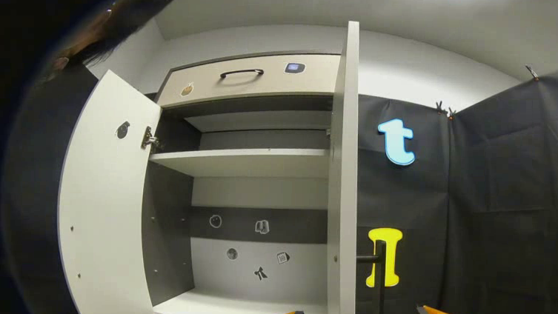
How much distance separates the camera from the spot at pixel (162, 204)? 639 mm
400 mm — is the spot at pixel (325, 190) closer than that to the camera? no
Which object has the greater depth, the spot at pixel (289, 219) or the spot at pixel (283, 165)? the spot at pixel (289, 219)
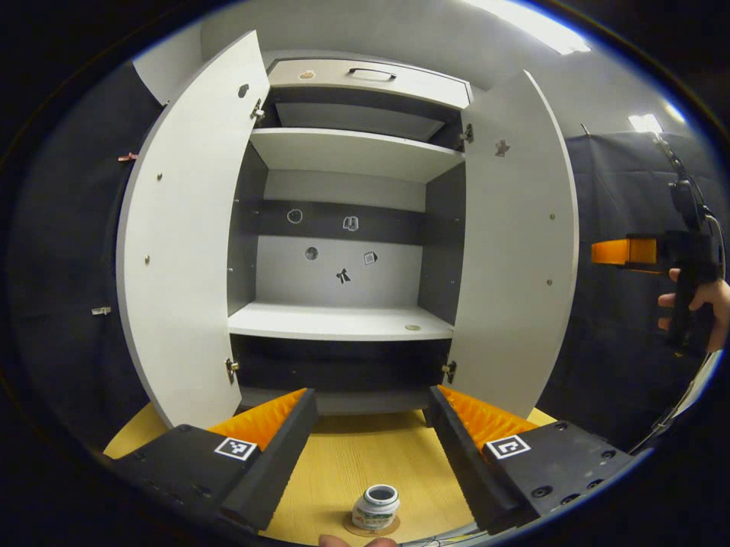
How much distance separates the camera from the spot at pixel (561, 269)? 235 mm
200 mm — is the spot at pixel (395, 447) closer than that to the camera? no
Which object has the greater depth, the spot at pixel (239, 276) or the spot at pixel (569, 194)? the spot at pixel (239, 276)
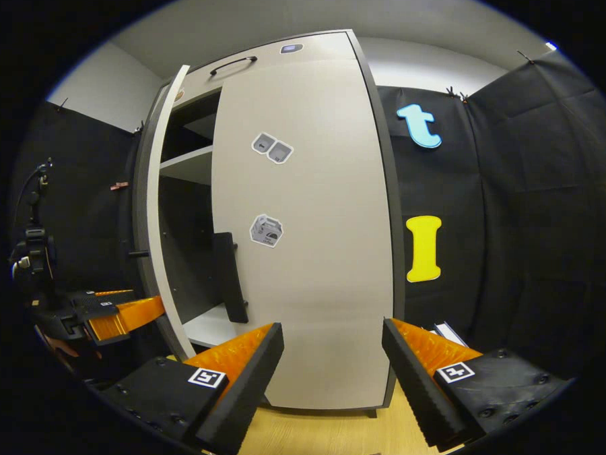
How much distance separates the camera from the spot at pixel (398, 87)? 824 mm
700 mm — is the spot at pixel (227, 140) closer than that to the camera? yes
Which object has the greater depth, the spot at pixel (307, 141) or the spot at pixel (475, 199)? the spot at pixel (475, 199)
